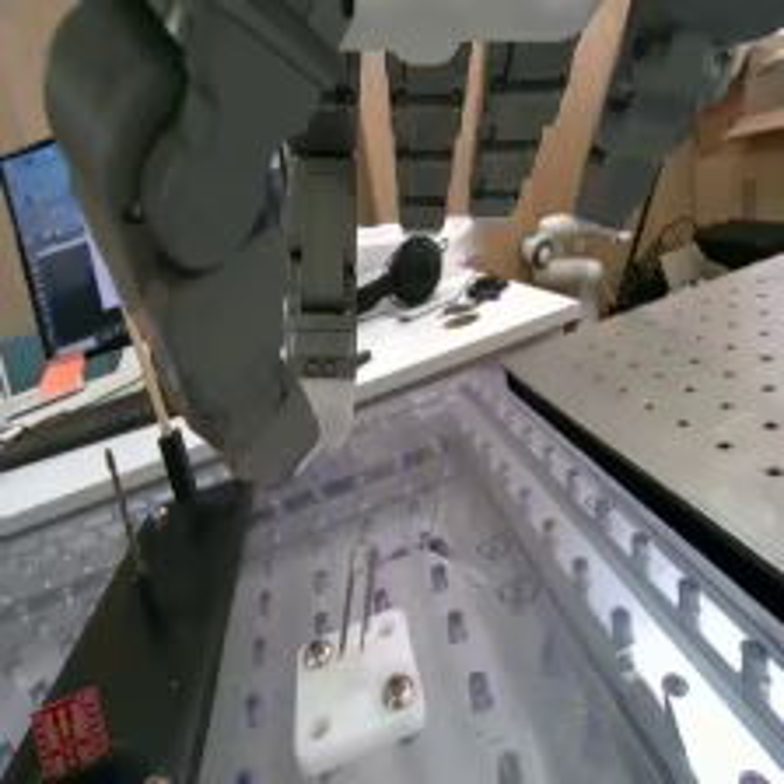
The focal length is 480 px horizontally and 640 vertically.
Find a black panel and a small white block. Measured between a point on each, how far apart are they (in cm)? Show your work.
Black panel: at (173, 614), depth ≈ 20.9 cm
Small white block: at (355, 701), depth ≈ 14.8 cm
Gap in the image plane ≈ 8.5 cm
Depth gap = 20.9 - 14.8 = 6.1 cm
Distance = √(gap in the image plane² + depth gap²) = √(8.5² + 6.1²) = 10.5 cm
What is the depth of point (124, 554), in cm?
28.7
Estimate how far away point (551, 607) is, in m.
0.168
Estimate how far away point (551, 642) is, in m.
0.156
